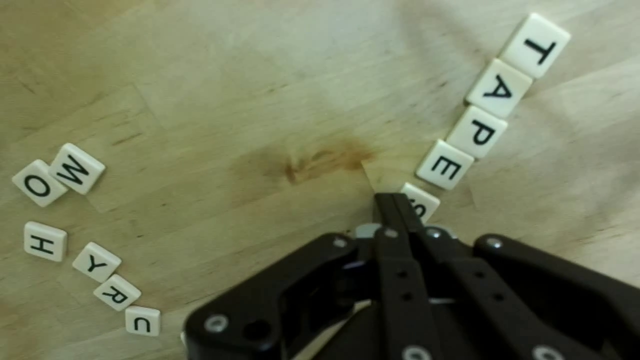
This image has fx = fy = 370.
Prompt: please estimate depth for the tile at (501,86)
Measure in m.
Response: That's 0.147 m.

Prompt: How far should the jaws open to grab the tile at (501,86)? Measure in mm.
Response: Looks like 20 mm.

